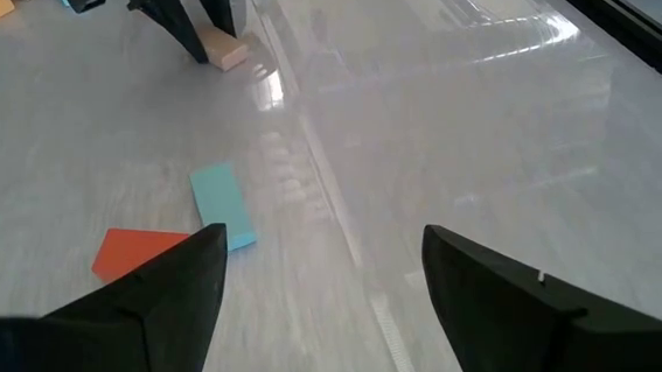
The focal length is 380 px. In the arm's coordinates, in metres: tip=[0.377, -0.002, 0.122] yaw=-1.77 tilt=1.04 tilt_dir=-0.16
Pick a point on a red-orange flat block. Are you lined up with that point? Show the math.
Red-orange flat block: at (139, 252)
Spot straight below the gripper: (320, 357)
Offset right in the picture ≈ -0.107 m
Offset up in the picture ≈ 0.057 m
Picture right, in the arm's axes = (cos(yaw), sin(yaw)) = (cos(-1.77), sin(-1.77)) = (-0.198, -0.980)
Picture up, in the arm's axes = (-sin(yaw), cos(yaw)) = (0.980, -0.198)
Move = offset right * picture right + offset up * picture up = -0.107 * (-0.198, -0.980) + 0.057 * (0.980, -0.198) = (0.077, 0.094) m
Target = tip + move = (0.377, -0.002) + (0.077, 0.094) = (0.454, 0.092) m
Length of the move = sqrt(0.077^2 + 0.094^2) = 0.122 m
Lined up (within 0.02 m)? 0.122 >= 0.02, so no
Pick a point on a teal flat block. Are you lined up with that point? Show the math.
Teal flat block: at (221, 204)
Spot straight below the gripper: (320, 357)
Offset right in the picture ≈ -0.060 m
Offset up in the picture ≈ 0.090 m
Picture right, in the arm's axes = (cos(yaw), sin(yaw)) = (cos(-1.77), sin(-1.77)) = (-0.198, -0.980)
Picture up, in the arm's axes = (-sin(yaw), cos(yaw)) = (0.980, -0.198)
Move = offset right * picture right + offset up * picture up = -0.060 * (-0.198, -0.980) + 0.090 * (0.980, -0.198) = (0.100, 0.041) m
Target = tip + move = (0.377, -0.002) + (0.100, 0.041) = (0.477, 0.039) m
Length of the move = sqrt(0.100^2 + 0.041^2) = 0.108 m
Lined up (within 0.02 m)? 0.108 >= 0.02, so no
